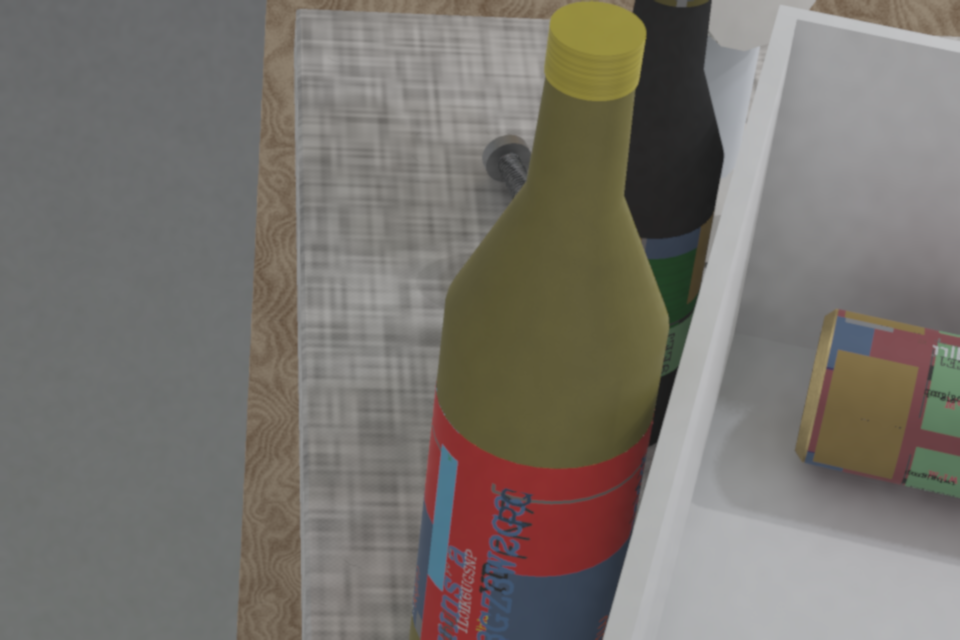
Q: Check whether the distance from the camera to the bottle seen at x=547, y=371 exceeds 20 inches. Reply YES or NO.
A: YES
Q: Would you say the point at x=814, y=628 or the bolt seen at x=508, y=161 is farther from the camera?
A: bolt seen at x=508, y=161
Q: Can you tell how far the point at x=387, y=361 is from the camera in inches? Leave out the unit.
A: 45.2
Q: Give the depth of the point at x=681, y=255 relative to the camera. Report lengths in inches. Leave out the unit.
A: 41.5
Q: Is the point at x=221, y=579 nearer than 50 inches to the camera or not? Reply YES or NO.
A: NO
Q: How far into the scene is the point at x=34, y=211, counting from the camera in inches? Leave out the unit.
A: 95.6
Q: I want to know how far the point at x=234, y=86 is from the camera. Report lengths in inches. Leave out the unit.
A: 102.7
